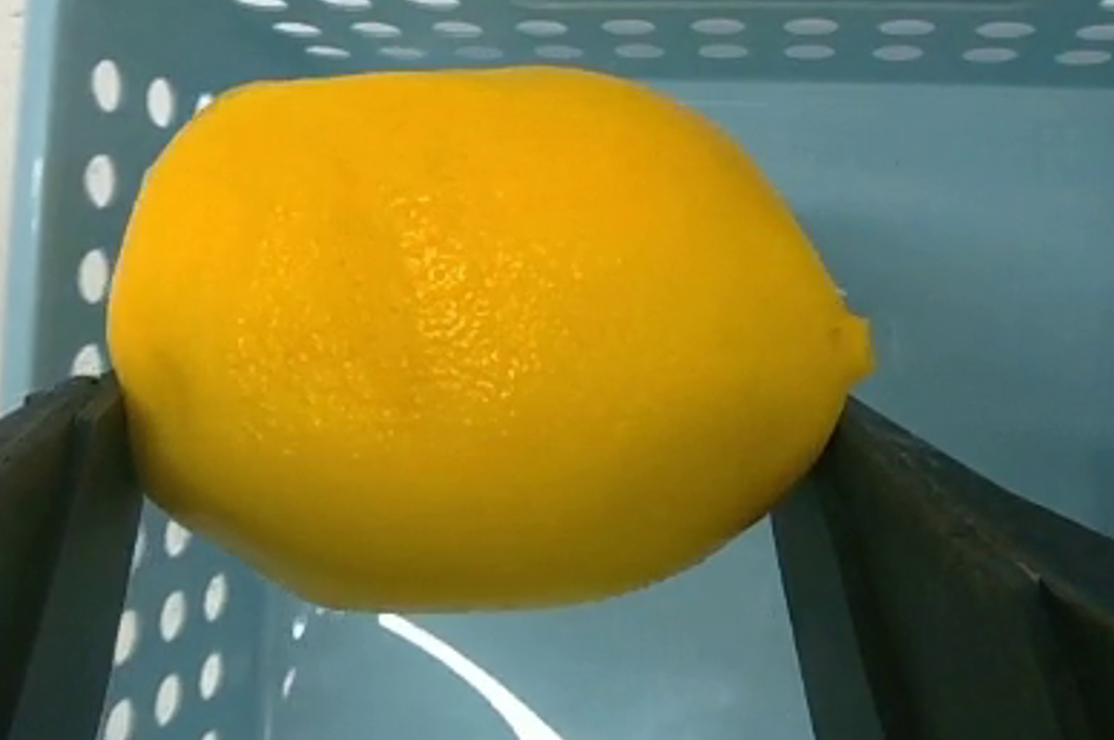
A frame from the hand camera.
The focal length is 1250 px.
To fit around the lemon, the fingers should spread 0.053 m.
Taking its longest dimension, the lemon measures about 0.076 m.
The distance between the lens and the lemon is 0.111 m.
